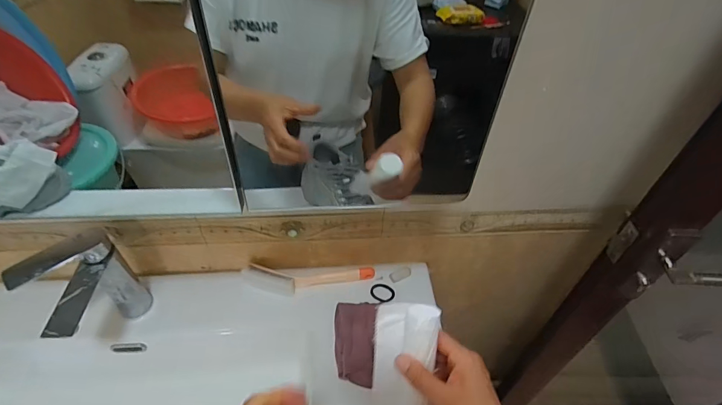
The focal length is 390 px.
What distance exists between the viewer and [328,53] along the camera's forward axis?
737mm

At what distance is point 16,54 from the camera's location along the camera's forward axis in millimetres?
1042

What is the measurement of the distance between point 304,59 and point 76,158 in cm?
80.6

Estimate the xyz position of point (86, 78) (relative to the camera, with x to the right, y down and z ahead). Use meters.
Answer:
(-1.016, -0.462, 1.426)

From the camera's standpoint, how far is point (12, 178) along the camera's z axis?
736 mm

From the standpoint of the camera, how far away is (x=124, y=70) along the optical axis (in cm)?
153.3

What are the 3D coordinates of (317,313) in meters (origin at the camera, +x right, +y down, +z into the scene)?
(-0.075, 0.193, 0.670)

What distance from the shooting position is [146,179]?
5.785 ft

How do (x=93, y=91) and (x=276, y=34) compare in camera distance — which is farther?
(x=93, y=91)

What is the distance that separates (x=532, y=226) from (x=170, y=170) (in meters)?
1.666

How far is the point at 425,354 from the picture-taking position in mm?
363

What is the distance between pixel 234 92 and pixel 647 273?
2.303 feet

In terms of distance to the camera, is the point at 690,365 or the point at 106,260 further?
the point at 690,365

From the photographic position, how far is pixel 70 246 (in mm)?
535

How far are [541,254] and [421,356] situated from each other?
1.629 feet

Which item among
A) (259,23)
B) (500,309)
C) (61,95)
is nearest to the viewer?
(259,23)

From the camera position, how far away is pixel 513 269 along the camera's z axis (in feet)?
2.618

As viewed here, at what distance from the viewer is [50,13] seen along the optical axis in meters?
1.376

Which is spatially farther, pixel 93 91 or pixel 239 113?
pixel 93 91

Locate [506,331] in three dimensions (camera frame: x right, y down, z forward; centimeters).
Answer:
(34.6, 30.7, 91.8)

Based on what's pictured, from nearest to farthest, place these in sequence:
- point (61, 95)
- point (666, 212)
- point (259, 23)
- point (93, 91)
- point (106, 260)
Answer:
1. point (666, 212)
2. point (106, 260)
3. point (259, 23)
4. point (61, 95)
5. point (93, 91)

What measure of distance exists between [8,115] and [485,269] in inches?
48.82

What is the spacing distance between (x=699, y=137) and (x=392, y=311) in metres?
0.372
